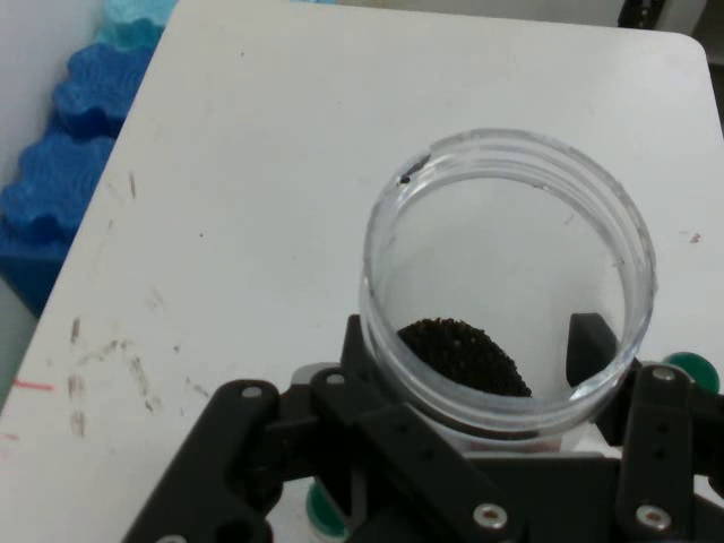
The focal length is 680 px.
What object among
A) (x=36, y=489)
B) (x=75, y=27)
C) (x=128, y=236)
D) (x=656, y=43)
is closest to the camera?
(x=36, y=489)

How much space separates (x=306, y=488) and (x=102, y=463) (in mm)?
153

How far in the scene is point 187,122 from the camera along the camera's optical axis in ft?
2.293

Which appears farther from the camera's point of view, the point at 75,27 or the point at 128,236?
the point at 75,27

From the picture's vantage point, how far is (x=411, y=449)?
111 millimetres

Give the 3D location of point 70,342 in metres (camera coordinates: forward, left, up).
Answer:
(0.566, 0.240, -0.059)

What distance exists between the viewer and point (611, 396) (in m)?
0.152

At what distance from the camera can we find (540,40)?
76.1 centimetres

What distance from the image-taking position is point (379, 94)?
28.29 inches

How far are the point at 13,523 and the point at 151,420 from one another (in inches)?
4.50

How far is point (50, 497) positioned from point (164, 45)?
49.0cm

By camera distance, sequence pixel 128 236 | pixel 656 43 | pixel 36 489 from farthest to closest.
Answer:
pixel 656 43 > pixel 128 236 > pixel 36 489

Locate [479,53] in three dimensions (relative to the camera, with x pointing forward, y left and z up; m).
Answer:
(0.750, -0.127, 0.237)

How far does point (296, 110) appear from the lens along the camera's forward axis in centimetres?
70.7

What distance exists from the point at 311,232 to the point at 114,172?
0.675 ft

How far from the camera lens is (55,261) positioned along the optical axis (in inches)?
29.11

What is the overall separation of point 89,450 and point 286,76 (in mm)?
424

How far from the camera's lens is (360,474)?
0.122 metres

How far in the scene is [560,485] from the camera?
0.364ft

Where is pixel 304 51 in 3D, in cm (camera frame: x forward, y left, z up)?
(75.6, 6.4, 24.1)

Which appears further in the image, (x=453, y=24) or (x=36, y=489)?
(x=453, y=24)

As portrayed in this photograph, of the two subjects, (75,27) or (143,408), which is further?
(75,27)

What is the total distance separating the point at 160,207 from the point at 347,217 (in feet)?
0.577
